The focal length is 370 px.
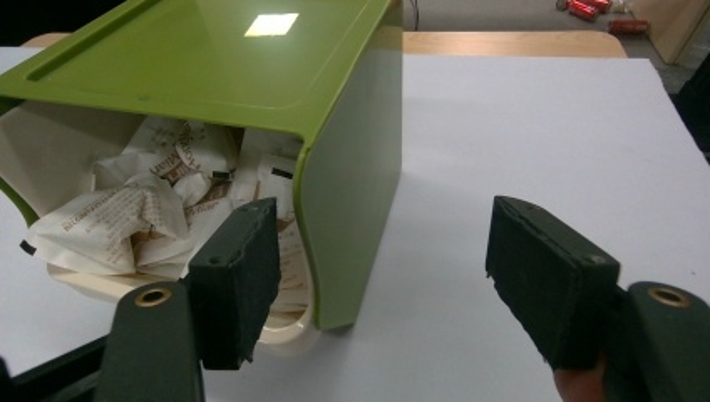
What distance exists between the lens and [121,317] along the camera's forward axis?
61 mm

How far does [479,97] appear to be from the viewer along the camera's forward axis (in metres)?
0.31

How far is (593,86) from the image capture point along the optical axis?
0.31 meters

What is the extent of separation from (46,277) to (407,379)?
0.789ft

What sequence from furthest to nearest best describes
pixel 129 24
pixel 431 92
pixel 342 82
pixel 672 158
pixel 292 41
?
pixel 431 92 → pixel 672 158 → pixel 129 24 → pixel 292 41 → pixel 342 82

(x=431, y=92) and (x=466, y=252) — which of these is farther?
(x=431, y=92)

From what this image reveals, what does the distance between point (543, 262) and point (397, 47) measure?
14.5cm

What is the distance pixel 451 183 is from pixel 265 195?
14.6cm

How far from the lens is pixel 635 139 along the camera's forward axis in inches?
10.38

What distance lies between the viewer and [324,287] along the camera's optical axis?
12.6 cm

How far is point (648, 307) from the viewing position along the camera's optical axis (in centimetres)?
6.2

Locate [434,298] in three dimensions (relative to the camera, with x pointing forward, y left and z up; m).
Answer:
(0.200, -0.044, -0.054)

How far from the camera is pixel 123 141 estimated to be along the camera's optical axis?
0.18 m

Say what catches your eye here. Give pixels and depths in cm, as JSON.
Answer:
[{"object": "paper wads", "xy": [126, 210], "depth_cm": 15.7}, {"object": "bin", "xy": [252, 76], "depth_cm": 12.4}]

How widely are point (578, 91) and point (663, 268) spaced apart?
0.558 feet

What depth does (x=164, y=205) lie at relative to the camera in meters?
0.17

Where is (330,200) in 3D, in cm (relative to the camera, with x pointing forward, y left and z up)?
(11.9, 0.8, 0.0)

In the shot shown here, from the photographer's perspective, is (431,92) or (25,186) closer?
(25,186)
